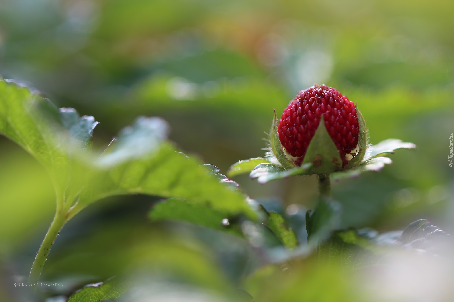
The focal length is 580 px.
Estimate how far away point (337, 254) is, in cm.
8.5
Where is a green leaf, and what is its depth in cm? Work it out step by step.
Location: (157, 173)
Opposite edges: (99, 159), (255, 213)
Span in pixels = sqrt((255 - 99)^2 + (213 - 159)^2) = 165 px
Real span: about 2.2 cm
Depth = focal length * real span / span in pixels = 580 * 2.2 / 165 = 7.7 cm
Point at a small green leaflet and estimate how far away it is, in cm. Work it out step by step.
Location: (192, 214)
Opposite edges: (154, 206), (239, 228)
Span in pixels = sqrt((239 - 154)^2 + (228 - 206)^2) = 88 px
Real span: about 1.3 cm
Depth = focal length * real span / span in pixels = 580 * 1.3 / 88 = 8.6 cm
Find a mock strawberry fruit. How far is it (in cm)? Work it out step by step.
Location: (310, 120)
Opposite edges: (278, 127), (357, 116)
Span in pixels = sqrt((357 - 278)^2 + (127 - 116)^2) = 80 px
Real span: about 1.2 cm
Depth = focal length * real span / span in pixels = 580 * 1.2 / 80 = 8.7 cm
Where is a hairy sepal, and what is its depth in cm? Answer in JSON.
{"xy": [323, 152], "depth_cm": 8.5}
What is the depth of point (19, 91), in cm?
8.2
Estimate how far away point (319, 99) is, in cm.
9.2
